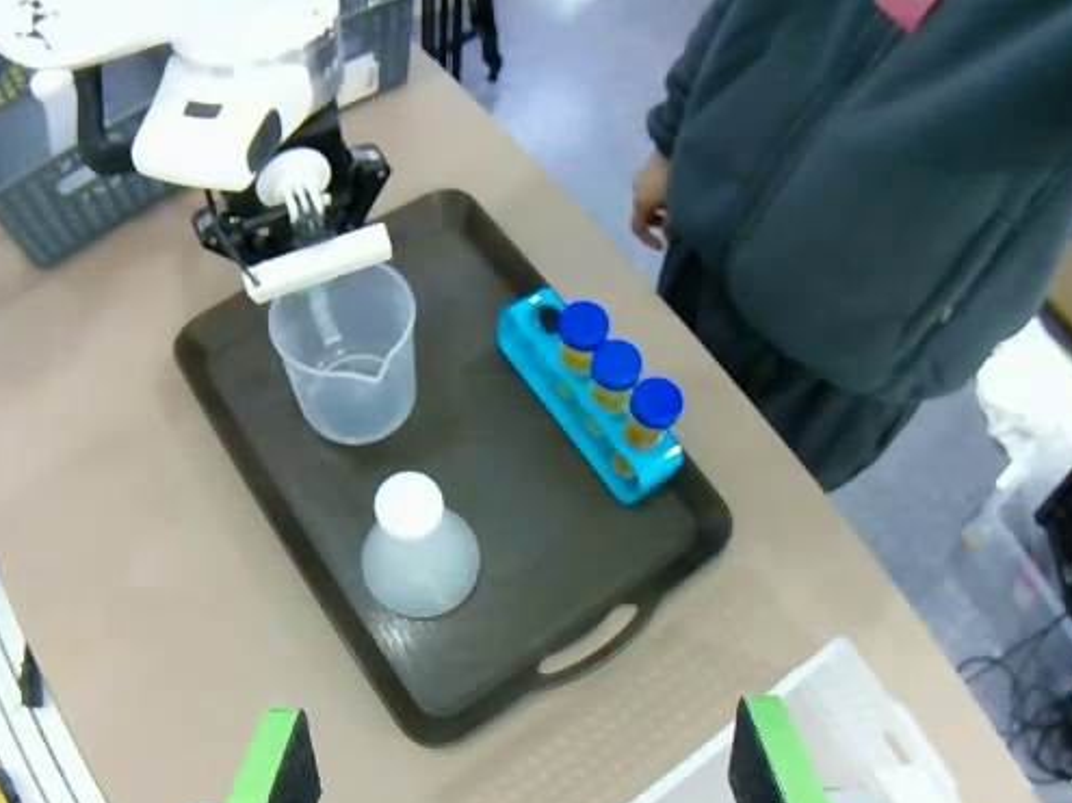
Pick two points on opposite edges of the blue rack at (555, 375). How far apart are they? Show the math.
Real span: about 17.2 cm
Edge pixels: (515, 304), (660, 485)
Apparent span = sqrt((660 - 515)^2 + (485 - 304)^2) = 232 px
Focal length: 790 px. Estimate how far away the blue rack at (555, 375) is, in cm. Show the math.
Distance = focal length * real span / apparent span = 790 * 17.2 / 232 = 58.6 cm
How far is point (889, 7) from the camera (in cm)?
40.3
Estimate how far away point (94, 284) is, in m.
0.63
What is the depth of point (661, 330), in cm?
65.1
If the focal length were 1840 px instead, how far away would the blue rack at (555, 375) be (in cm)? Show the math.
Distance = focal length * real span / apparent span = 1840 * 17.2 / 232 = 136.4 cm
